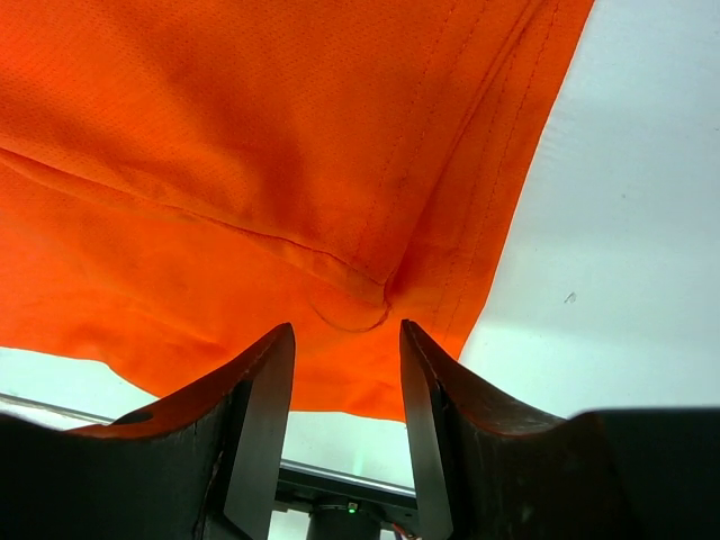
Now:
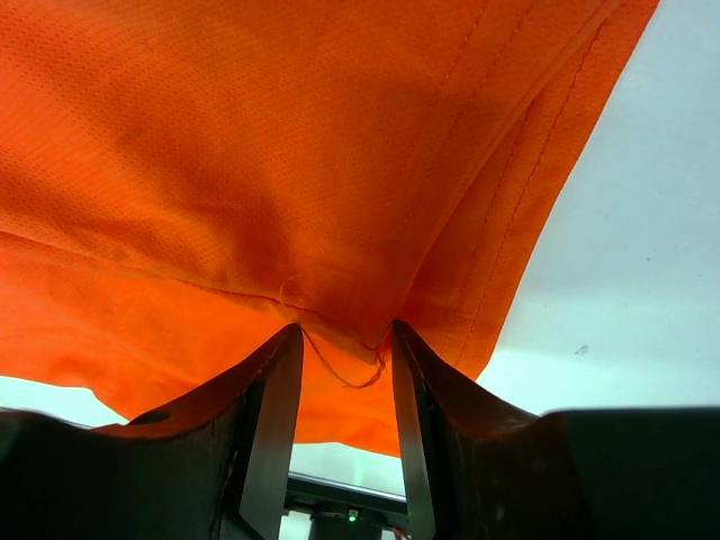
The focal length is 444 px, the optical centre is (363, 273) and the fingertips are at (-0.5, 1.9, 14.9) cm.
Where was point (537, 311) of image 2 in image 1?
[527, 255]
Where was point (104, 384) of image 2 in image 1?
[118, 352]
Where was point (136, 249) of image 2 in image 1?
[173, 185]
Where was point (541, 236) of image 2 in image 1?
[529, 172]
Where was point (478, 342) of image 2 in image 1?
[476, 281]
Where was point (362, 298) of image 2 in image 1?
[371, 238]
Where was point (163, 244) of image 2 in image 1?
[198, 182]
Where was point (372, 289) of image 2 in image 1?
[381, 230]
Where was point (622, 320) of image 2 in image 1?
[605, 264]
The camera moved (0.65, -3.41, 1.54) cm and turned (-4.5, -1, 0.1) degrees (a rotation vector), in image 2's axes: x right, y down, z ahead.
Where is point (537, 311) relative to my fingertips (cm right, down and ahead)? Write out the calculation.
Match in image 1: (527, 255)
Lens distortion: small
Corrected for the turn = (527, 255) rotated by (4.5, 1, -0.1) degrees = (537, 219)
Parallax in y = 219 − 311 = -92 px
Pixels from centre = 219 − 273 = -54 px
Depth = (focal length × move down − pixels from centre × move ahead) / parallax = (444 × (-3.41) − (-54) × 1.54) / (-92) = (-1514.04 − (-83.16)) / (-92) = -1430.88 / (-92) = 15.6 cm
Right of the camera = (x − centre x) × depth / focal length = (537 − 363) × 15.6 / 444 = 6.1 cm
Down from the camera = (y − centre y) × depth / focal length = (311 − 273) × 15.6 / 444 = 1.3 cm
Offset = (right, down, depth) − fingertips = (6.1, 1.3, 15.6) − (-0.5, 1.9, 14.9) = (6.6, -0.6, 0.7) cm
Between the fingers? no
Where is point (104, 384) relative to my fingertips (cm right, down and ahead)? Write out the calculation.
Match in image 1: (118, 352)
Lens distortion: small
Corrected for the turn = (118, 352) rotated by (4.5, 1, -0.1) degrees = (131, 316)
Parallax in y = 316 − 384 = -68 px
Pixels from centre = 316 − 273 = 43 px
Depth = (focal length × move down − pixels from centre × move ahead) / parallax = (444 × (-3.41) − 43 × 1.54) / (-68) = (-1514.04 − 66.22) / (-68) = -1580.26 / (-68) = 23.2 cm
Right of the camera ≈ -13.8 cm
Down from the camera ≈ 5.9 cm
Offset = (right, down, depth) − fingertips = (-13.8, 5.9, 23.2) − (-0.5, 1.9, 14.9) = (-13.3, 4.0, 8.3) cm
Between the fingers? no
